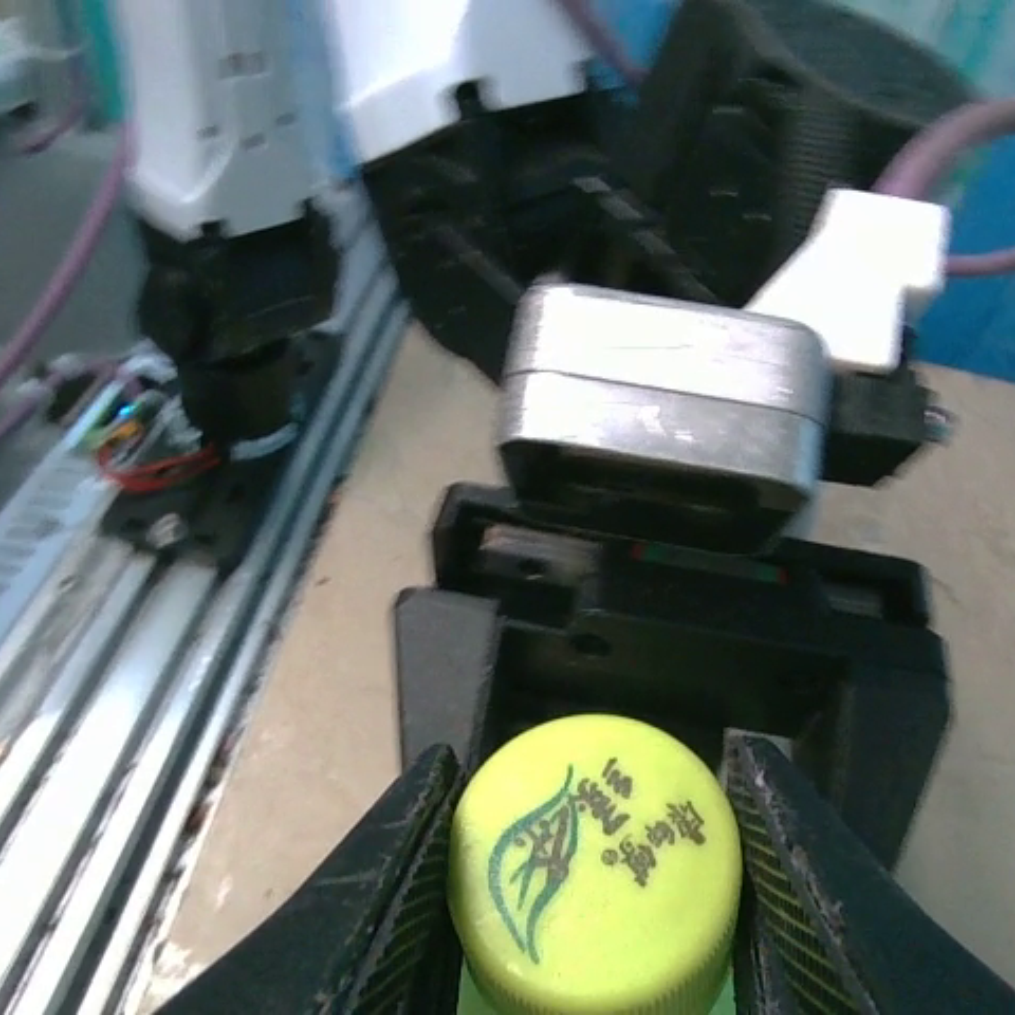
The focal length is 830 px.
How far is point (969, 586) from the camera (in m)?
0.523
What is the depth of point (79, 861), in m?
0.313
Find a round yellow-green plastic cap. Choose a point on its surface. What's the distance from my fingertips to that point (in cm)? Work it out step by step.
Where the fingertips would meet: at (598, 785), depth ~ 9.6 cm
Round yellow-green plastic cap: at (597, 846), depth ~ 7.6 cm
Ahead = object depth - fingertip depth = 7.6 - 9.6 = -2.0 cm
Right of the fingertips ~ 0.0 cm
Down from the fingertips ~ -0.1 cm
Total distance = sqrt(ahead**2 + right**2 + down**2) = sqrt((-2.0)**2 + 0.0**2 + (-0.1)**2) = 2.0 cm
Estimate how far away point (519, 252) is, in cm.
22.8
